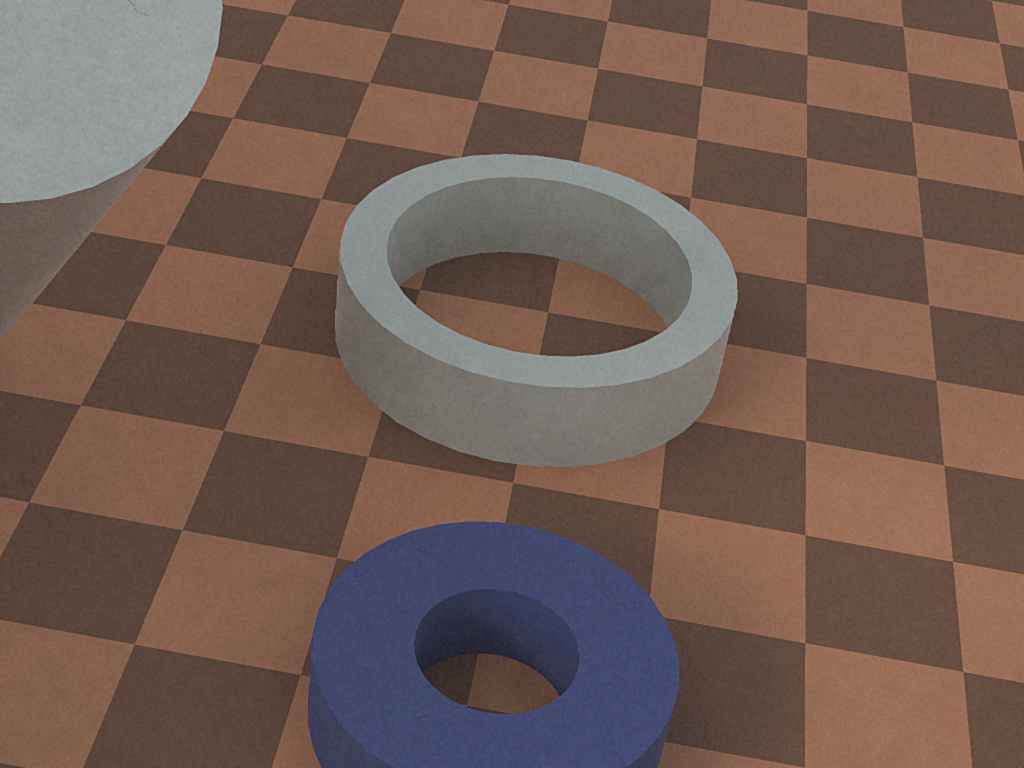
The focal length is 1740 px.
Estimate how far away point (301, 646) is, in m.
0.35
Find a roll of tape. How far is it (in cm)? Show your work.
Pixel: (520, 388)
Endpoints: (338, 283), (727, 338)
Apparent span = √((727 − 338)² + (338 − 283)²) = 393 px
True span ≈ 9.4 cm
Depth = focal length × true span ÷ apparent span = 1740 × 9.4 ÷ 393 = 41.6 cm
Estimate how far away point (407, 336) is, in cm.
39.8
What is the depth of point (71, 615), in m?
0.35
